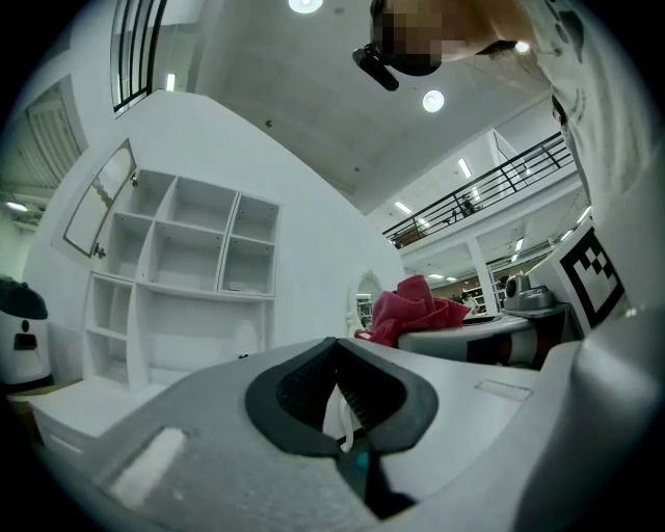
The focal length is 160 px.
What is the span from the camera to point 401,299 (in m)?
0.13

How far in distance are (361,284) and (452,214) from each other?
11.727ft

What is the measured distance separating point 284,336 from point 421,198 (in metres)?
6.51

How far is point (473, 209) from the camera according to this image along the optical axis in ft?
8.65

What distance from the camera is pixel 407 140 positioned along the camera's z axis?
3544mm

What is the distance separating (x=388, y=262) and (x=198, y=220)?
6.442ft

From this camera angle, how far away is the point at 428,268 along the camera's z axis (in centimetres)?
471.7

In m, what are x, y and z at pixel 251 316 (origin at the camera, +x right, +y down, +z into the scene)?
(-0.505, 0.328, 0.885)

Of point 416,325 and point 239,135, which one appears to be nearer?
point 416,325

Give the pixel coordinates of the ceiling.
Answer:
[302,105]

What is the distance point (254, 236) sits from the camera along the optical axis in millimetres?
1046

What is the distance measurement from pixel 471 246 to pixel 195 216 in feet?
13.43

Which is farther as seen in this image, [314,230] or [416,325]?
[314,230]

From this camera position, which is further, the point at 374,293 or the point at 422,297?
the point at 374,293

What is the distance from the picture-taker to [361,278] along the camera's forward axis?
1460mm

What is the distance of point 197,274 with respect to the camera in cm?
75.7

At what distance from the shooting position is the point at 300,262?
1213mm

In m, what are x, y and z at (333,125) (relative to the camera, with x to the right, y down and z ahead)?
(-0.004, -3.610, 3.294)
